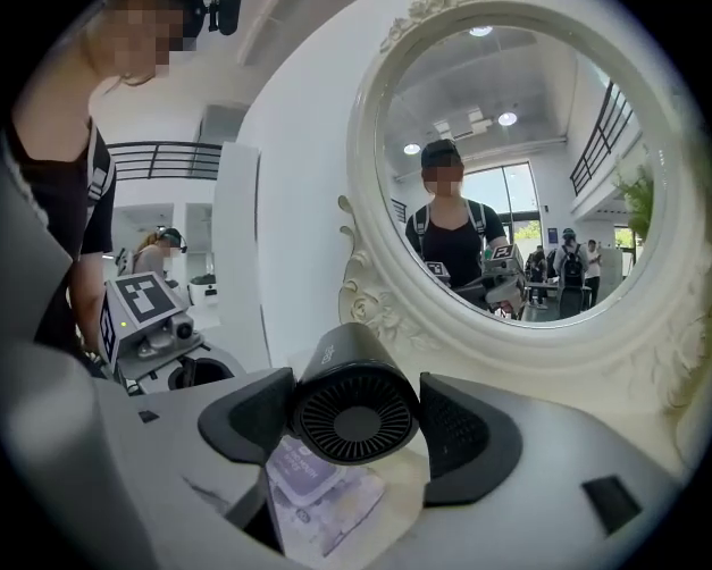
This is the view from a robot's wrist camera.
viewer distance to the spot at column 458, row 358: 7.8 inches.
Distance (the spot at column 458, row 358, the spot at column 350, row 181): 13.3 inches.
estimated 3D distance, the spot at column 415, row 340 to the spot at column 410, row 250: 5.4 inches.
the spot at column 417, row 420 → the spot at column 226, row 220 length: 48.6 inches.
front-most of the spot at column 226, row 220, the spot at column 415, row 340: The spot at column 415, row 340.
the spot at column 460, row 306 z-depth: 8.0 inches.
the spot at column 417, row 420 range from camera: 3.4 inches.
